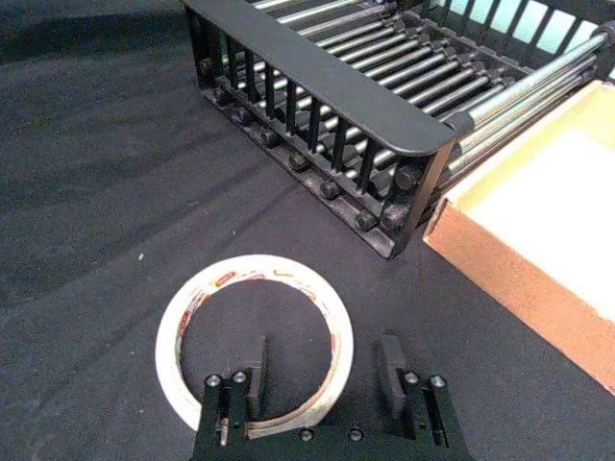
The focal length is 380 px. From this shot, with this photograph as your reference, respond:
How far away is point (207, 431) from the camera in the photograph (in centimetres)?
13.9

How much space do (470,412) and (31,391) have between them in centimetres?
20.1

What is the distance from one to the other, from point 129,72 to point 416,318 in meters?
0.319

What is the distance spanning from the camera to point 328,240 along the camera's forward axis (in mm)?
231

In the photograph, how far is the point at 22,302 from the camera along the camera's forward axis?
7.71 inches

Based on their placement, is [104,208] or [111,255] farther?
[104,208]

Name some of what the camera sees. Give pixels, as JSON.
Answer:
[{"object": "white tape", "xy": [252, 339]}]

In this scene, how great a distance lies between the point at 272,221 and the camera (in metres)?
0.238

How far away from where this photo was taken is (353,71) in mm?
181

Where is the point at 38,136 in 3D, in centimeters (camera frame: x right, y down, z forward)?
(-19.9, -7.3, 27.6)

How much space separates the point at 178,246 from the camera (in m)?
0.223

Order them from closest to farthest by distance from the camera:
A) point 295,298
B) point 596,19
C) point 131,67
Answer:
point 295,298 < point 596,19 < point 131,67

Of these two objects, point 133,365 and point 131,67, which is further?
point 131,67

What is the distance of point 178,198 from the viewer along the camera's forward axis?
0.246 m

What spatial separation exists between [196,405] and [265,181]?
14.7 centimetres

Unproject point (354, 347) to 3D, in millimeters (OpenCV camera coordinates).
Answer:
(22, 56, 190)

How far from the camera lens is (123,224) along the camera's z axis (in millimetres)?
230

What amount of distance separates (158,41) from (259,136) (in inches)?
7.45
